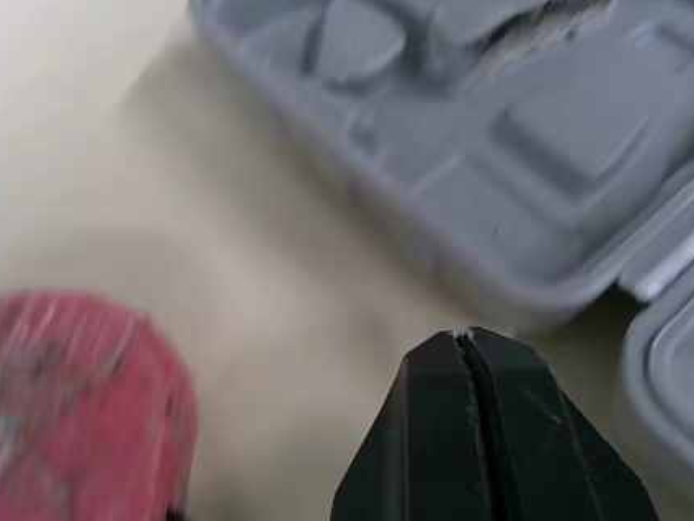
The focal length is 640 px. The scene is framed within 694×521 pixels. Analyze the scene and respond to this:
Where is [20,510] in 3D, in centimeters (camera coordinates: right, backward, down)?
(-4.9, -10.1, 3.8)

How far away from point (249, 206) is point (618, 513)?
10.0 cm

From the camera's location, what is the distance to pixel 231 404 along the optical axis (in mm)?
114

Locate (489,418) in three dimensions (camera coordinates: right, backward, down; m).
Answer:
(0.015, -0.068, 0.017)

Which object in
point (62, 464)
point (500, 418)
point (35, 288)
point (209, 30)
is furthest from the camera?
point (209, 30)

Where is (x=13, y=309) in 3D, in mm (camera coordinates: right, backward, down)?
(-58, -120, 9)

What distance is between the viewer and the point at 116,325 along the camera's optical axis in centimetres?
11.6

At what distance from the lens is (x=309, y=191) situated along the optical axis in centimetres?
14.0

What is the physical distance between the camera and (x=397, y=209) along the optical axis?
133 mm

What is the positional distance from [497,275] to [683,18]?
0.093 m

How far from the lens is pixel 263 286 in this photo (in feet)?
0.422

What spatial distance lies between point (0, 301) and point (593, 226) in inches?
4.42

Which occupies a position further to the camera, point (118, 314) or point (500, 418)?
point (118, 314)

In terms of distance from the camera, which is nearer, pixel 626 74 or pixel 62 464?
pixel 62 464

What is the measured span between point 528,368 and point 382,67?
0.100 meters

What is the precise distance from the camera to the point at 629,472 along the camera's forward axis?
0.206 feet

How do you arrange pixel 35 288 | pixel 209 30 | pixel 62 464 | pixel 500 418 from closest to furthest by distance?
pixel 500 418 < pixel 62 464 < pixel 35 288 < pixel 209 30

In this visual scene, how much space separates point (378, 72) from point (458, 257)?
54mm

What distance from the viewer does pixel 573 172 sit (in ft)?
0.442

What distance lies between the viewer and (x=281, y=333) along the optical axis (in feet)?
0.401

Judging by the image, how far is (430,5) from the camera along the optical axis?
6.53 inches

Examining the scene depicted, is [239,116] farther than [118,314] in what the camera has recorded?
Yes
